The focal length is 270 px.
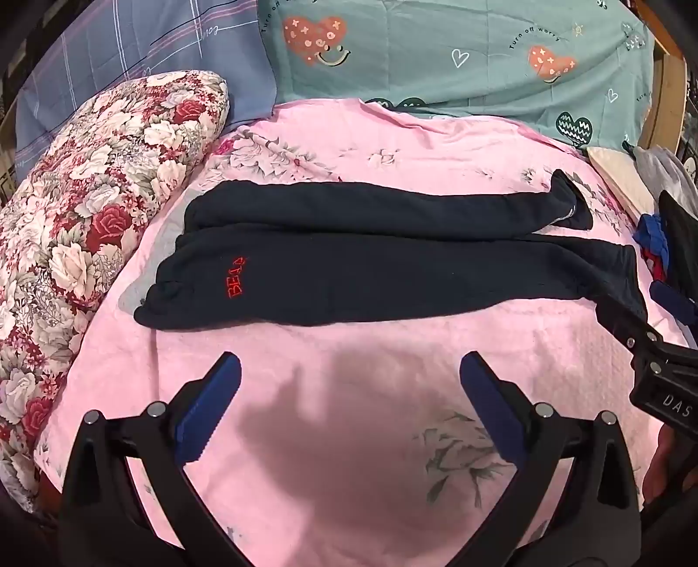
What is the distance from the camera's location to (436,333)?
0.215 metres

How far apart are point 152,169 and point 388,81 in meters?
0.528

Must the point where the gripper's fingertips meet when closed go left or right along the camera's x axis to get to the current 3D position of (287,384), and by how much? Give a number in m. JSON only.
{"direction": "left", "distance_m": 0.046}

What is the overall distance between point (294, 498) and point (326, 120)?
605 millimetres

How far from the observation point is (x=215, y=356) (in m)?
0.205

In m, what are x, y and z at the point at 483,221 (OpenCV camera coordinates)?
(0.150, -0.062, 0.268)

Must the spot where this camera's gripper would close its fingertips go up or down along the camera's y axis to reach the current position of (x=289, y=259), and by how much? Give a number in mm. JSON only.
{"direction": "up", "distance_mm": 53}

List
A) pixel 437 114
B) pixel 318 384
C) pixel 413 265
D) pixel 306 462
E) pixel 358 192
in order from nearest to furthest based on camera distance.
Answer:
pixel 306 462, pixel 318 384, pixel 413 265, pixel 358 192, pixel 437 114

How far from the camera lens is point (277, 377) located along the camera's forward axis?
0.637 feet

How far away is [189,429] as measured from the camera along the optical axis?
0.208ft

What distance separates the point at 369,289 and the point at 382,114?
1.429 ft

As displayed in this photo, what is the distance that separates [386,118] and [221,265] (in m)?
0.449

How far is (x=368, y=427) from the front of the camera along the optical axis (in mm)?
166

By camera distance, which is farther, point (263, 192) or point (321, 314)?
point (263, 192)

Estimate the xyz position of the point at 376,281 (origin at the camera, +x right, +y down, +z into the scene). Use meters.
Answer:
(0.025, 0.003, 0.242)

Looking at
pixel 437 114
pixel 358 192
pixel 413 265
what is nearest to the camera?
pixel 413 265

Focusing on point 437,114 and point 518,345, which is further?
point 437,114

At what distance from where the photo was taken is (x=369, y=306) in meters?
0.227

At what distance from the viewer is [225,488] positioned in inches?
5.05

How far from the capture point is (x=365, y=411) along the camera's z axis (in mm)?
174

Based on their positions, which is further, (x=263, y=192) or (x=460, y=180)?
(x=460, y=180)

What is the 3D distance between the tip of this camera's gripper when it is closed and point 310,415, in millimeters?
82

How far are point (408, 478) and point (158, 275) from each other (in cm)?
29.3

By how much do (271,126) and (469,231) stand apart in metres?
0.464

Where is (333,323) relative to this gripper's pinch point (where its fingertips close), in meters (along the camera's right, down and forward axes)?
(-0.013, 0.004, 0.095)

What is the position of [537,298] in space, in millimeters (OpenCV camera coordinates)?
(200, 22, 233)

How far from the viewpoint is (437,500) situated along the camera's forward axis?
121 millimetres
